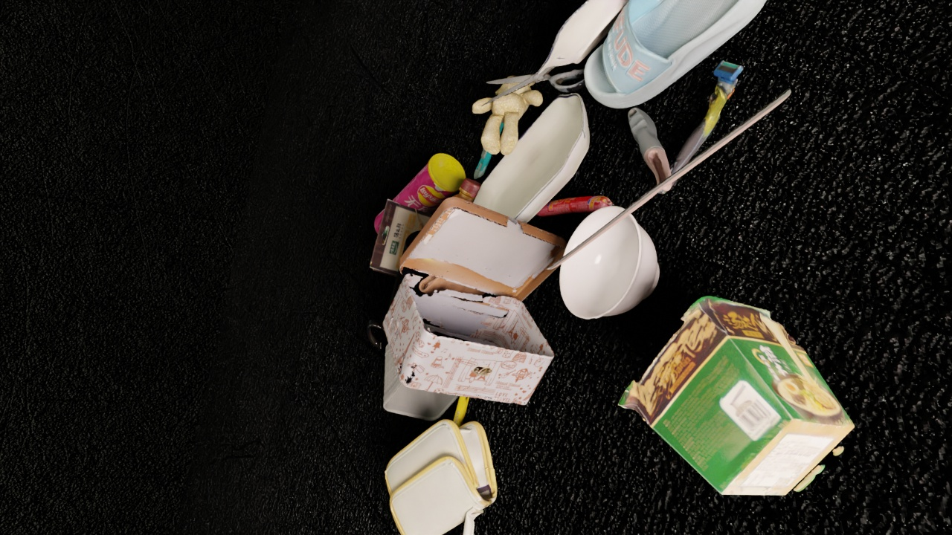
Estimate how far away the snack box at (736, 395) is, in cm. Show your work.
Edges: (673, 335), (818, 465)
Real span ≈ 14.5 cm
Span in pixels = sqrt((818 - 673)^2 + (465 - 335)^2) = 195 px
Focal length ≈ 680 px
Depth = focal length * real span / span in pixels = 680 * 14.5 / 195 = 50.6 cm
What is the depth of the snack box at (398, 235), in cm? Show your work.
Edges: (408, 207), (380, 272)
Real span ≈ 11.5 cm
Span in pixels = sqrt((408 - 380)^2 + (272 - 207)^2) = 71 px
Depth = focal length * real span / span in pixels = 680 * 11.5 / 71 = 110.1 cm
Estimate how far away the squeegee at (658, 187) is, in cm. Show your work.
Edges: (546, 270), (790, 94)
Real span ≈ 30.3 cm
Span in pixels = sqrt((790 - 546)^2 + (270 - 94)^2) = 301 px
Depth = focal length * real span / span in pixels = 680 * 30.3 / 301 = 68.5 cm
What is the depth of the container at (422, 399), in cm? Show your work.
Edges: (386, 346), (453, 402)
Real span ≈ 12.9 cm
Span in pixels = sqrt((453 - 386)^2 + (402 - 346)^2) = 87 px
Depth = focal length * real span / span in pixels = 680 * 12.9 / 87 = 100.8 cm
